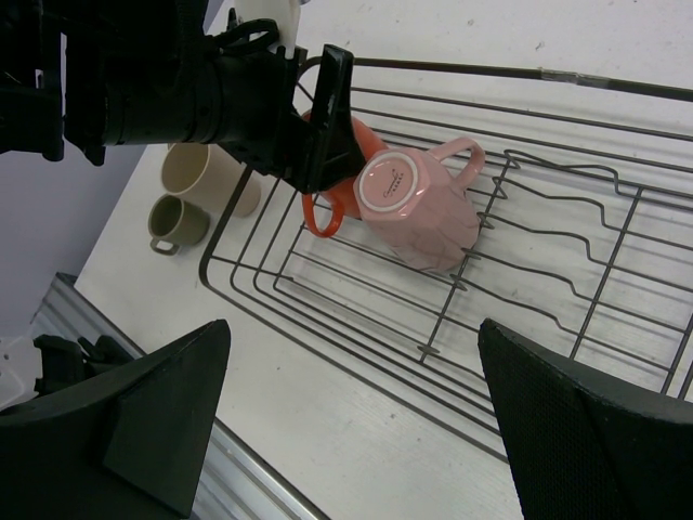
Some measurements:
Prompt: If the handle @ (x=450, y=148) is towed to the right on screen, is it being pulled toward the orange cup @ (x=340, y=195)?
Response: no

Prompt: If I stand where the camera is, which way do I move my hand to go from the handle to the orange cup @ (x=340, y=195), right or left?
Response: left

